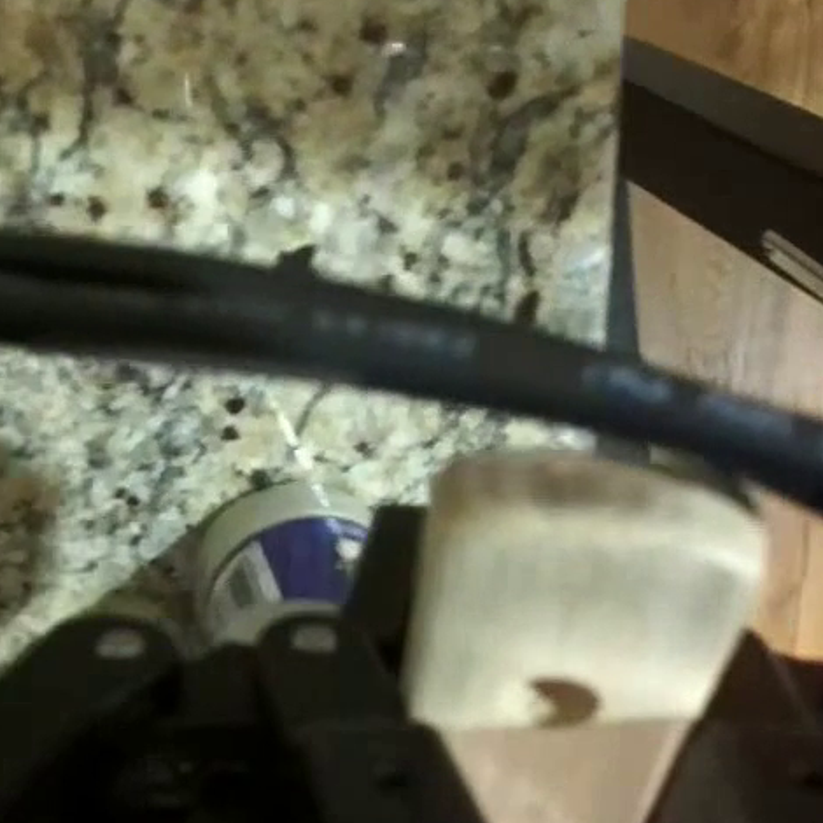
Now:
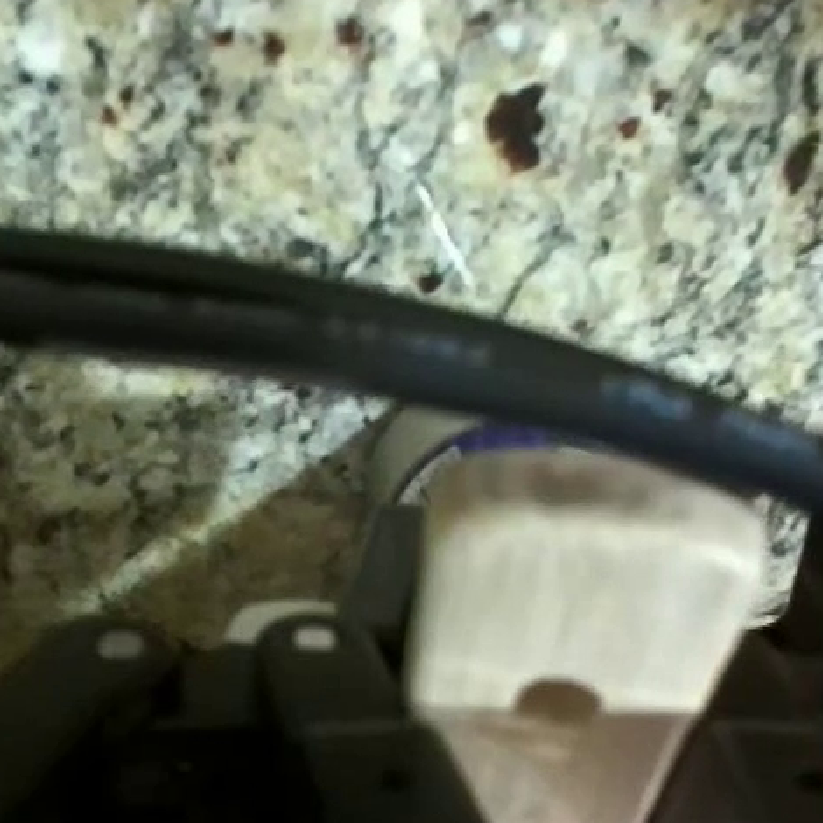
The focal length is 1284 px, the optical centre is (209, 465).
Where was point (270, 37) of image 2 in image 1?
[94, 201]
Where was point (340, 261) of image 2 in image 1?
[159, 386]
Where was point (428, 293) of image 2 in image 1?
[234, 410]
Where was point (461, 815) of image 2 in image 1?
on the gripper
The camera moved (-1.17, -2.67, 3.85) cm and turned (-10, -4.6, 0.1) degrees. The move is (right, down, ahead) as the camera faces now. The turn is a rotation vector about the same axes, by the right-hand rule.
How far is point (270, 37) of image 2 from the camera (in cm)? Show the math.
Same point in image 1: (94, 201)
Lens distortion: small
Without the rotation = (94, 201) rotated by (10, 4.6, -0.1) degrees = (194, -42)
Shift in y = -42 - 37 = -79 px
Pixels from centre = -42 - 465 = -507 px
Depth = (focal length * move down - pixels from centre * move ahead) / shift = (1284 * (-2.67) - (-507) * 3.85) / (-79) = (-3428.28 - (-1951.95)) / (-79) = -1476.33 / (-79) = 18.7 cm
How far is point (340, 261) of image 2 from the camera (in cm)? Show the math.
Same point in image 1: (159, 386)
Lens distortion: small
Without the rotation = (159, 386) rotated by (10, 4.6, -0.1) degrees = (262, 156)
Shift in y = 156 - 261 = -105 px
Pixels from centre = 156 - 465 = -309 px
Depth = (focal length * move down - pixels from centre * move ahead) / shift = (1284 * (-2.67) - (-309) * 3.85) / (-105) = (-3428.28 - (-1189.65)) / (-105) = -2238.63 / (-105) = 21.3 cm
